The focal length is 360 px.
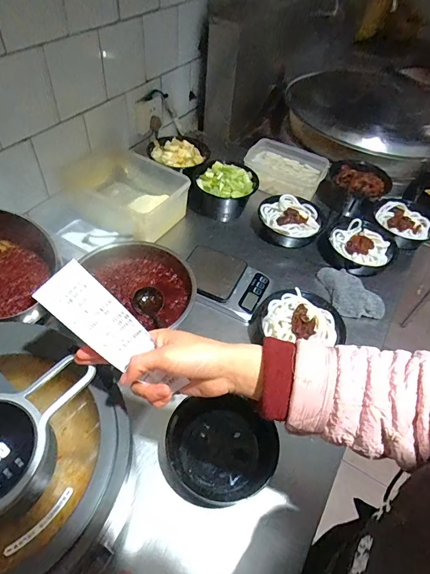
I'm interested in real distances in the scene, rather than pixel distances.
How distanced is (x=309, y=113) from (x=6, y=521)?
5.034 ft

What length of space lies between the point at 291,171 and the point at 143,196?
0.443 metres

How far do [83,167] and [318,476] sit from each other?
892mm

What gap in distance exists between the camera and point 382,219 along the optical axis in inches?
40.59

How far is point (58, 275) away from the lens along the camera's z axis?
0.371 metres

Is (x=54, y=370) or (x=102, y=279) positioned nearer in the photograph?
(x=54, y=370)

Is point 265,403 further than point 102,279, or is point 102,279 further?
point 102,279

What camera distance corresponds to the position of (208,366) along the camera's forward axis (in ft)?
1.217

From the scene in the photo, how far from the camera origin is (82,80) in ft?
2.766

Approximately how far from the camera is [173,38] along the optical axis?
1.059 m

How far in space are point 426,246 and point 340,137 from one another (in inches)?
16.92

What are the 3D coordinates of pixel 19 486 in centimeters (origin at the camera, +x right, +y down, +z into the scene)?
(-17.9, 18.2, 33.3)

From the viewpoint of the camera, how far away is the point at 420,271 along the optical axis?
1215mm

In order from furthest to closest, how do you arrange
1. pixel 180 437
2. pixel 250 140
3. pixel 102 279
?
pixel 250 140 > pixel 102 279 > pixel 180 437

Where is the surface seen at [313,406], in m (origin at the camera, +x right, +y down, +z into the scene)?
(0.098, 0.118, 0.360)

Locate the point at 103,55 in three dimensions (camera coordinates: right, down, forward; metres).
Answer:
(-0.265, -0.548, 0.862)

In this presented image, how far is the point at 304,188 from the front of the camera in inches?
41.06

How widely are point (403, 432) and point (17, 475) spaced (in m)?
0.361

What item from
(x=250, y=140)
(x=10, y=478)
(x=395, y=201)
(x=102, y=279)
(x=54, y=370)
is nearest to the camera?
(x=10, y=478)

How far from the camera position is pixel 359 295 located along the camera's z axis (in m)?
0.823

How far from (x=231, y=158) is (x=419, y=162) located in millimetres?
622

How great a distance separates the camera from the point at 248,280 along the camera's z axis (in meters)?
0.834

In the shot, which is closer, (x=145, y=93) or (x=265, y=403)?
(x=265, y=403)
